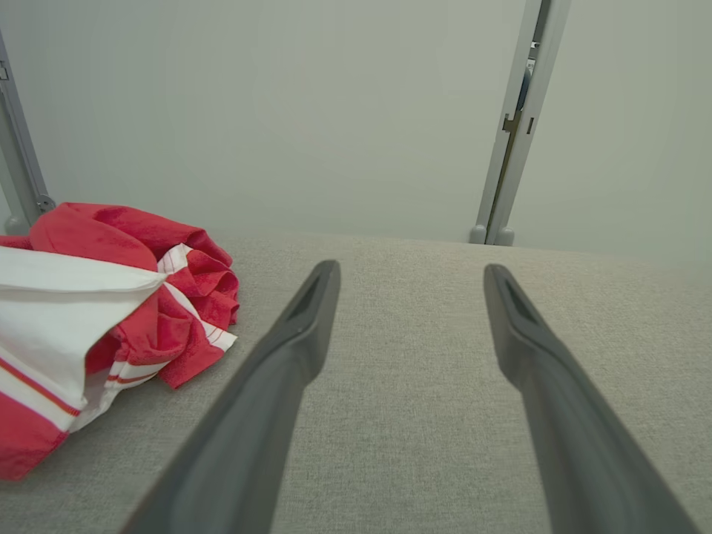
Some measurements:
**Give the depth of pixel (144, 216) relative to the camera.
a) 215cm b) 58cm c) 30cm d) 112cm**
c

**please estimate depth for pixel (457, 270)
a) 42cm b) 20cm**
a

**If I'm looking through this camera, how far away is pixel (553, 44)?
a) 65cm b) 42cm**
a

